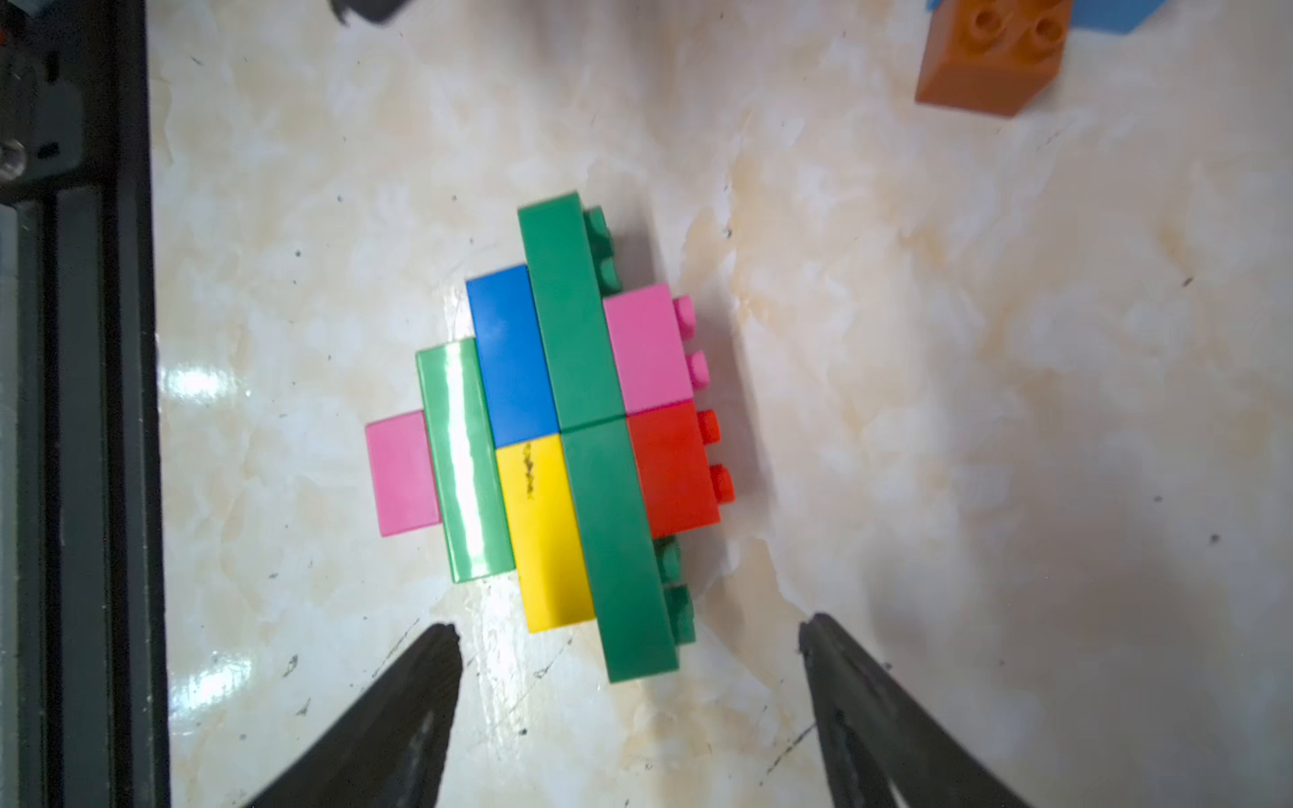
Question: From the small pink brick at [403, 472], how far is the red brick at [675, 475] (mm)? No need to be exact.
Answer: 80

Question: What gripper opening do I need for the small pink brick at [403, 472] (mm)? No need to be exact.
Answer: 19

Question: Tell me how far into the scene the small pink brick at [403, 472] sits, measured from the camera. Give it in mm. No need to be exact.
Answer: 133

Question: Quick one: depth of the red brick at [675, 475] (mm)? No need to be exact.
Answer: 125

